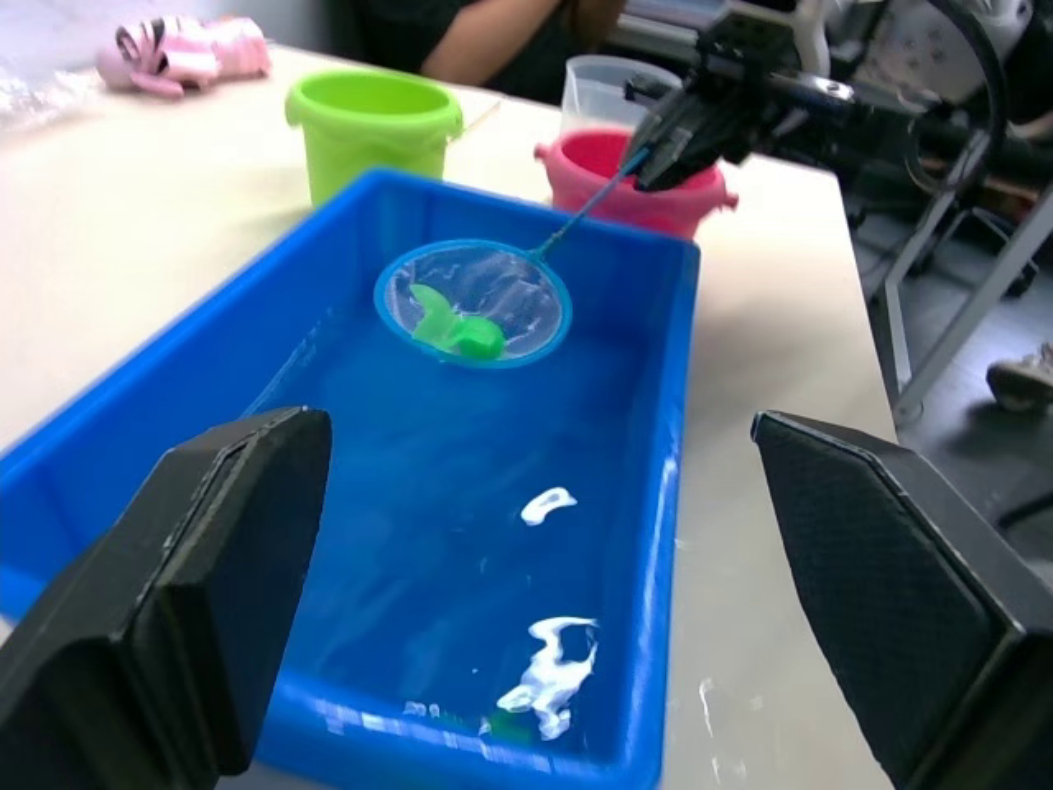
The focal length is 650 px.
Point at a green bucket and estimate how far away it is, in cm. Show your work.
Location: (364, 119)
Edge pixels: (305, 142), (458, 107)
Span in the image = sqrt((458 - 305)^2 + (142 - 107)^2) = 157 px
Actual span: about 11.0 cm
Depth = focal length * actual span / span in the image = 650 * 11.0 / 157 = 45.5 cm
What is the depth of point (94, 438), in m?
0.21
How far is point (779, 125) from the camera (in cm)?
32.1
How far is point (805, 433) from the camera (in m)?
0.09
